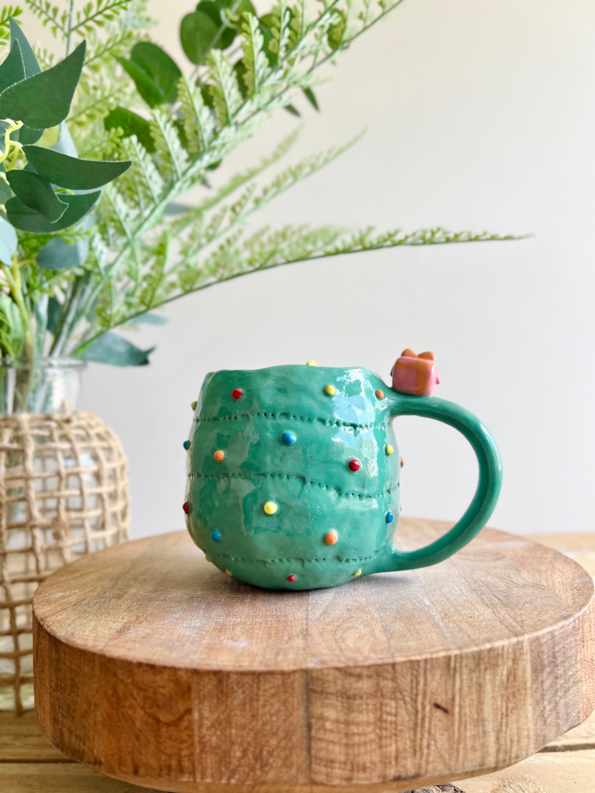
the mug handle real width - 5.6 cm.
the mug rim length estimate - 7.4 cm.
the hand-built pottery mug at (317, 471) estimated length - 12.9 cm.
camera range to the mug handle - 38.6 cm.
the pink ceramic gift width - 2.0 cm.
